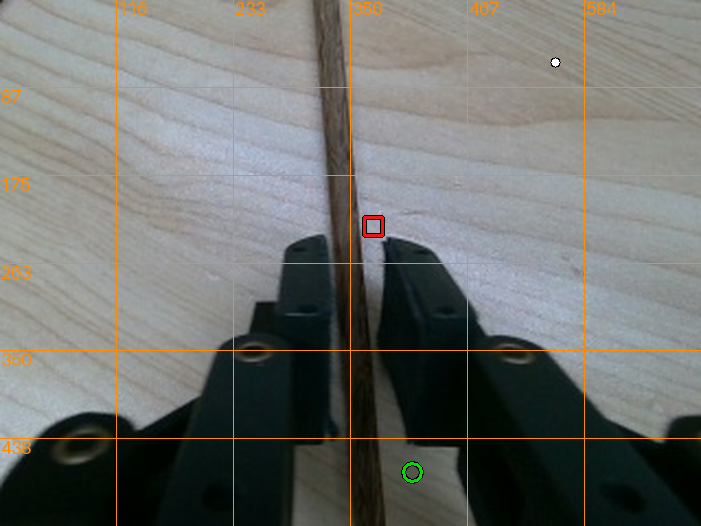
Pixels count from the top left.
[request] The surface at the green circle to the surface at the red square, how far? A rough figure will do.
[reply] Roughly 0.06 m in a straight line.
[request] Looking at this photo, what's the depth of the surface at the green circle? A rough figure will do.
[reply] 0.10 m.
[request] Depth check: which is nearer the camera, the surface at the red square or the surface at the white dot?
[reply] The surface at the red square is closer to the camera.
